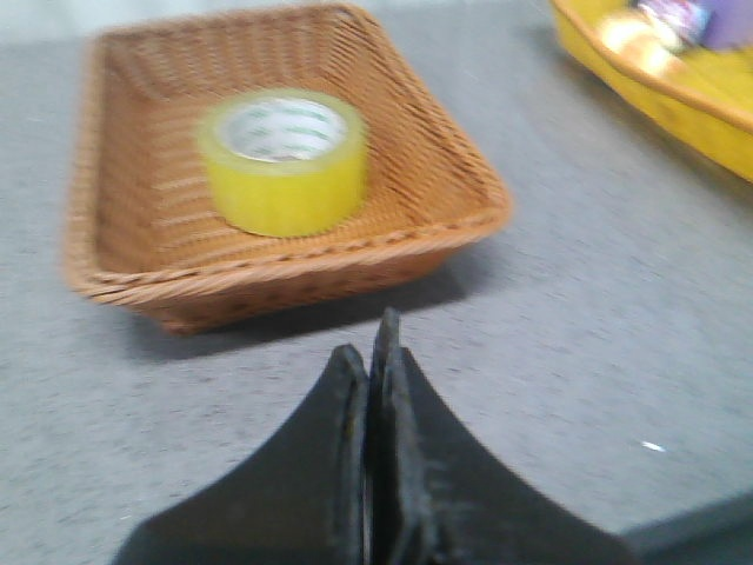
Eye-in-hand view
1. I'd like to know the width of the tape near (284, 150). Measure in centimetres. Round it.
10
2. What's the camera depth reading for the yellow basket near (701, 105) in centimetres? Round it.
41
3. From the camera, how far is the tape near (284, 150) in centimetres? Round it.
44
